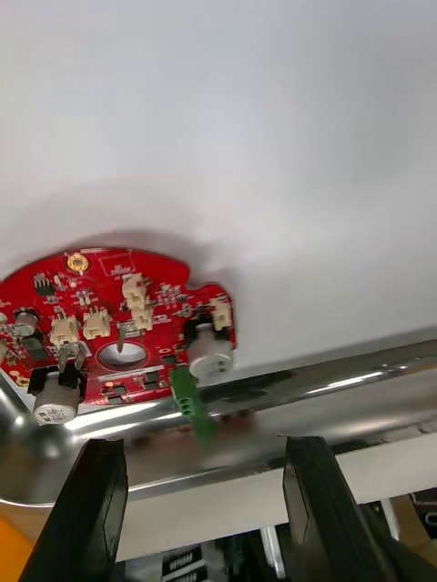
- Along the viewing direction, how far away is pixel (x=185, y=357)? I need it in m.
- Roughly 0.15m from the viewpoint.
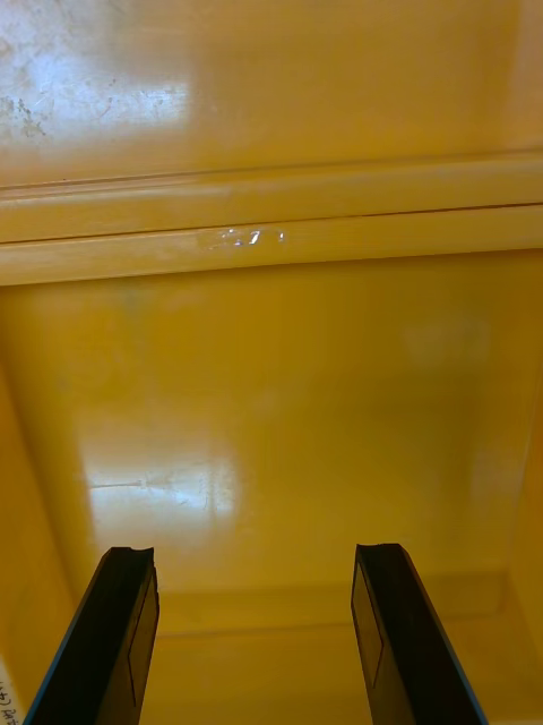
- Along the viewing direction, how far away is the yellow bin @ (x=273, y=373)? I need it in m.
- Roughly 0.25m from the viewpoint.
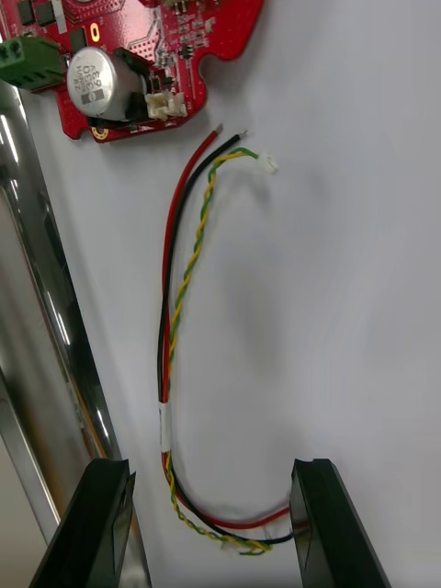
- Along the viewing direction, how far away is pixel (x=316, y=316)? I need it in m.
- Roughly 0.12m from the viewpoint.
